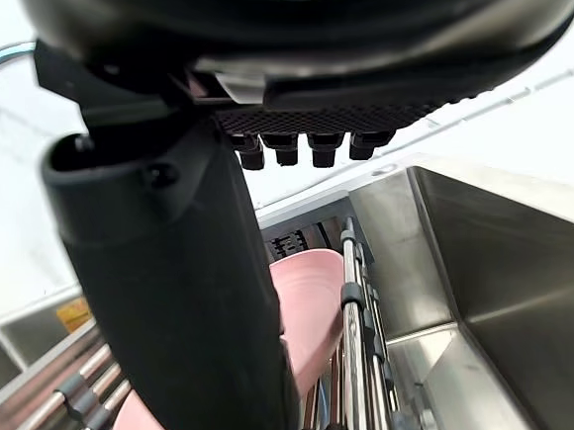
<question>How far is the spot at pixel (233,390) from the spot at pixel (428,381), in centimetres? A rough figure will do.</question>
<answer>34 cm.</answer>
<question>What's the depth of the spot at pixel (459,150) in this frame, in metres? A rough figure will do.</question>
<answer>0.43 m.</answer>
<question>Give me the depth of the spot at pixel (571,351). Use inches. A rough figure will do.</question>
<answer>6 in.</answer>
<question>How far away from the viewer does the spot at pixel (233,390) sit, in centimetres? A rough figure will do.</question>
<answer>7 cm.</answer>
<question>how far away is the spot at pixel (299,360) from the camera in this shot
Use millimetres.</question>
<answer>156 mm.</answer>
